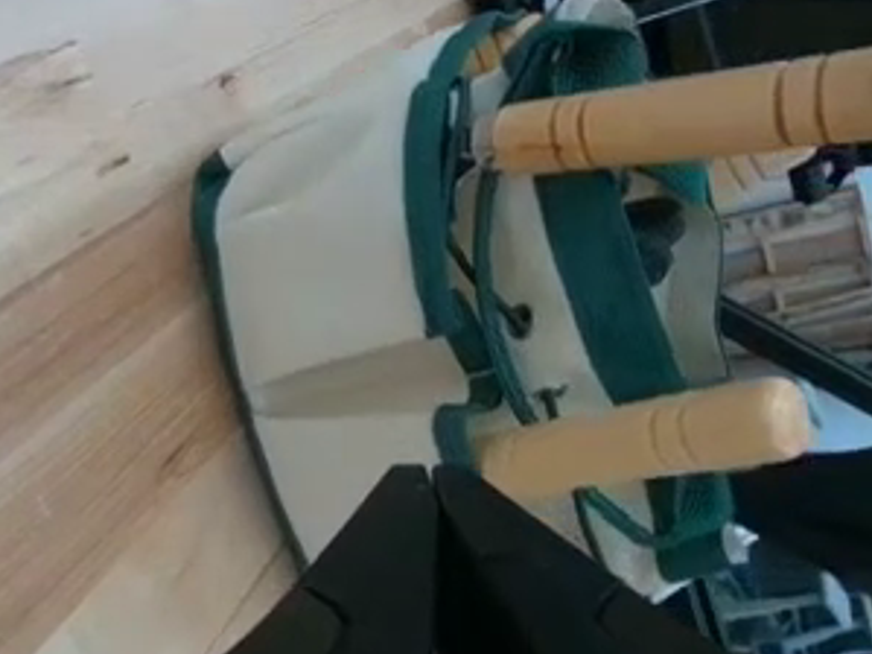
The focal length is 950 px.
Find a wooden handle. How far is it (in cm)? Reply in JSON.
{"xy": [861, 94], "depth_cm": 17.7}
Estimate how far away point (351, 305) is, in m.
0.285
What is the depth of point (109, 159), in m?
0.300
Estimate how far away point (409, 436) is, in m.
0.287
